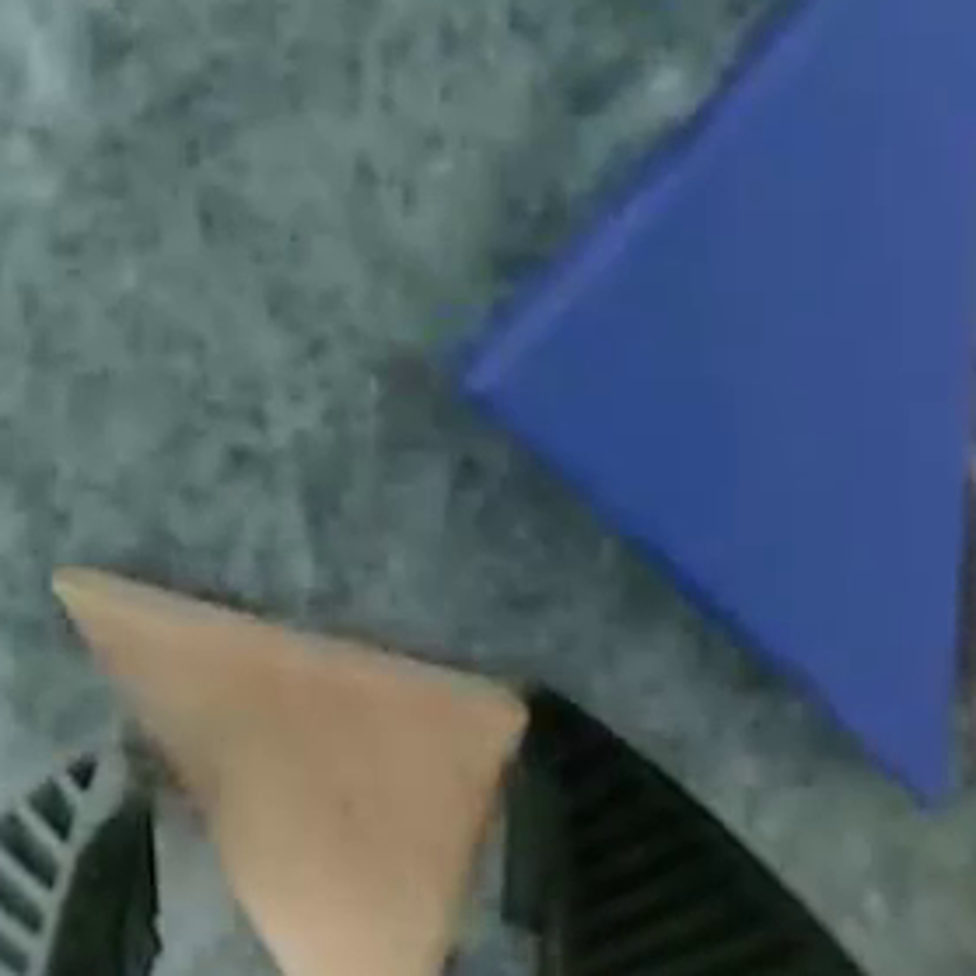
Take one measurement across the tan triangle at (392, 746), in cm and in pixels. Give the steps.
Actual span ~ 2.5 cm
Edge pixels: (217, 849), (501, 683)
Span in pixels = sqrt((501 - 217)**2 + (849 - 683)**2) = 329 px
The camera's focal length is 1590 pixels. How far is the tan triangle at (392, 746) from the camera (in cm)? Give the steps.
Depth = focal length * actual span / span in pixels = 1590 * 2.5 / 329 = 12.1 cm
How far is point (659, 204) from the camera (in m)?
0.105
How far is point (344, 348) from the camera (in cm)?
11.5
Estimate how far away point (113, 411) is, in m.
0.116
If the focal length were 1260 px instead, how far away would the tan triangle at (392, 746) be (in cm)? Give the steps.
Depth = focal length * actual span / span in pixels = 1260 * 2.5 / 329 = 9.6 cm
